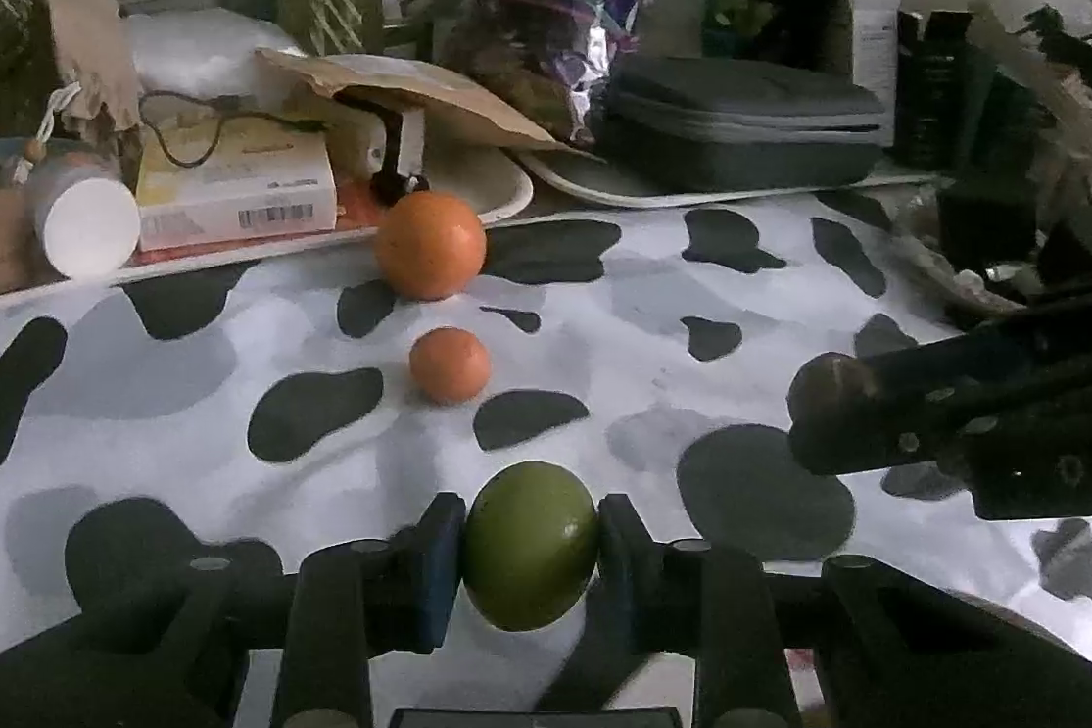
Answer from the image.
Q: Tell me whether the brown fruit at (x=829, y=384) is left or right of the green round fruit at (x=530, y=546) in the image.
A: right
Q: To get to the green round fruit at (x=530, y=546), which way along the depth axis does the small orange at (x=449, y=364) move, closer to the camera or farther from it?
A: closer
Q: The brown fruit at (x=829, y=384) is the destination. Which way should the small orange at (x=449, y=364) be pushed: left or right?
A: right
Q: Would you say the small orange at (x=449, y=364) is narrower than 7 cm?
A: Yes
Q: Getting the brown fruit at (x=829, y=384) to the cow-print cloth at (x=638, y=320) means moving it which way on screen, right or left?
A: left
Q: Which way in the image, up or down, should the robot move the green round fruit at (x=530, y=546) to put it at the cow-print cloth at (x=638, y=320)?
A: up
